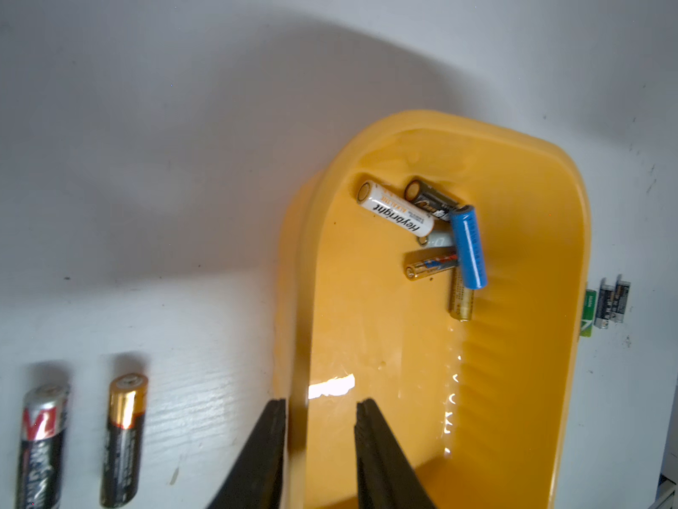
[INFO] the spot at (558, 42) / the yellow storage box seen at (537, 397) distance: 9.7 inches.
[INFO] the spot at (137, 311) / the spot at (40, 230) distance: 1.8 inches.
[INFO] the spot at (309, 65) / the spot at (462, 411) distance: 9.3 inches.
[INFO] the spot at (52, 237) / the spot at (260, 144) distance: 3.5 inches.
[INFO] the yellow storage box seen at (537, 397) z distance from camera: 7.0 inches.
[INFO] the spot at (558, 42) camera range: 9.0 inches.
